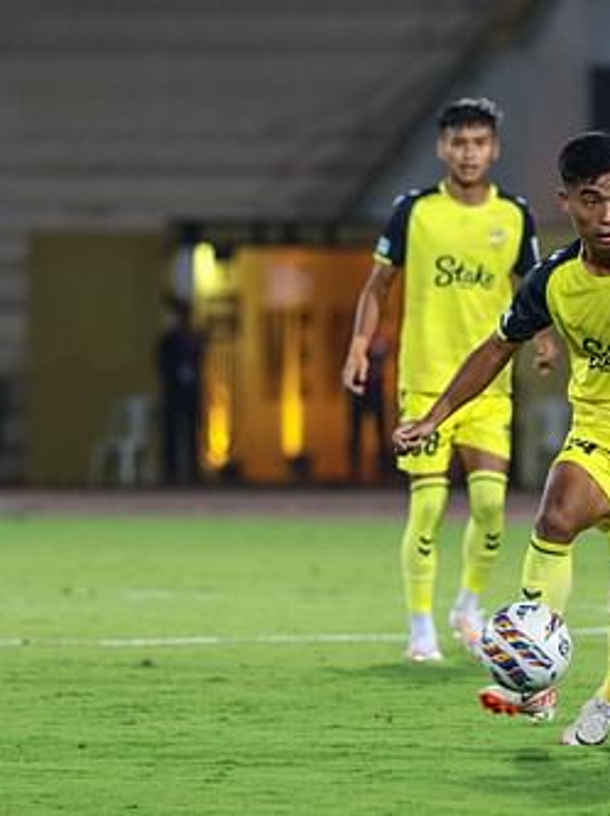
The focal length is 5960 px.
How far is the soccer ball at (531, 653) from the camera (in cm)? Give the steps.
Edges: (525, 600), (525, 694)
Physical size ≈ 28.8 cm
Apparent size = 694 − 600 = 94 px
Distance from the camera = focal length × physical size ÷ apparent size = 5960 × 28.8 ÷ 94 = 1826.0 cm
